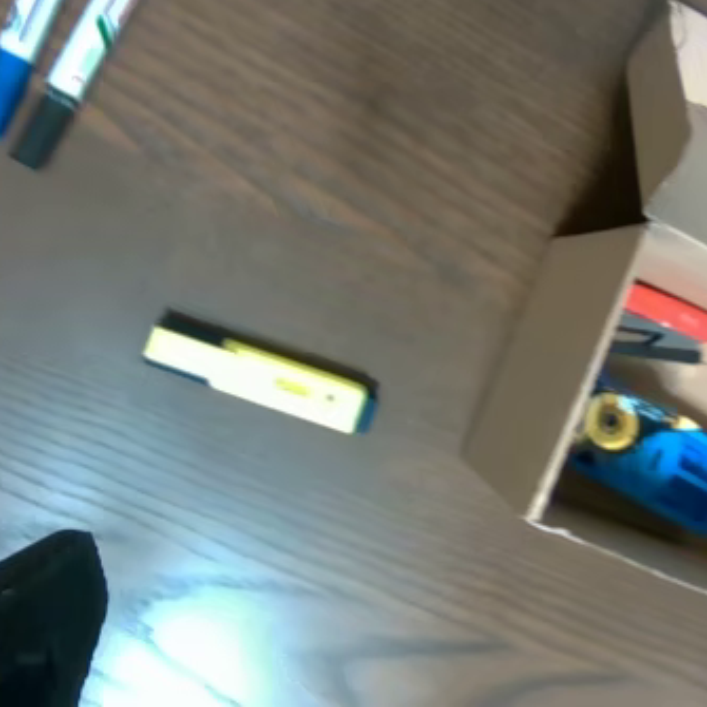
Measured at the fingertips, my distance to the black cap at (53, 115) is 301 millimeters.
